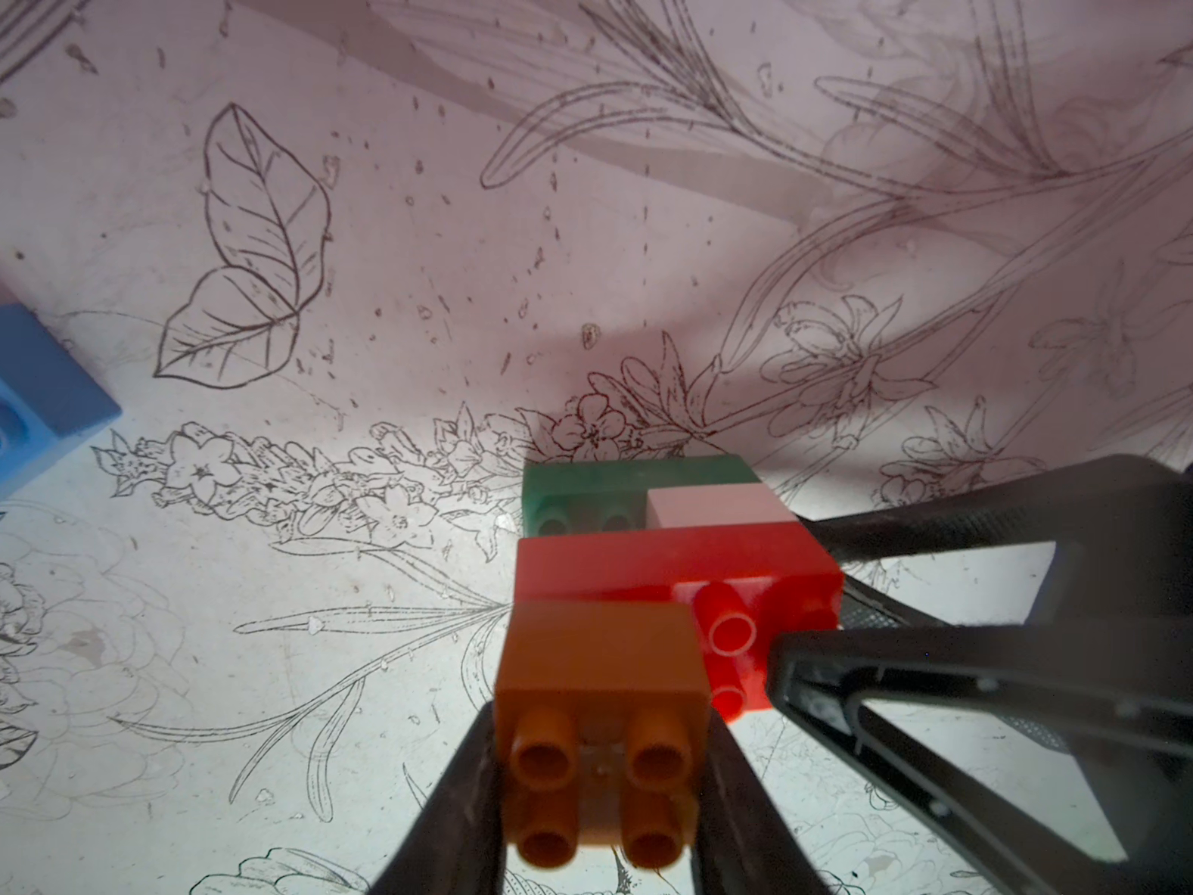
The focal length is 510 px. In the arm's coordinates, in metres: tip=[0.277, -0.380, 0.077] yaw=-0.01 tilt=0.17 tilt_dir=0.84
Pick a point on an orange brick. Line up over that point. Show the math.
Orange brick: at (601, 660)
Spot straight below the gripper: (604, 734)
Gap right in the picture ≈ -0.001 m
Gap up in the picture ≈ 0.025 m
Picture right, in the arm's axes = (cos(yaw), sin(yaw)) = (cos(-0.01), sin(-0.01)) = (1.000, -0.010)
Picture up, in the arm's axes = (-sin(yaw), cos(yaw)) = (0.010, 1.000)
Move = gap right × picture right + gap up × picture up = -0.001 × (1.000, -0.010) + 0.025 × (0.010, 1.000) = (-0.001, 0.025) m
Target = tip + move = (0.277, -0.380) + (-0.001, 0.025) = (0.276, -0.355) m
Distance to move = √((-0.001)² + 0.025²) = 0.025 m
Lined up to begin with (within 0.02 m)? 0.025 ≥ 0.02, so no
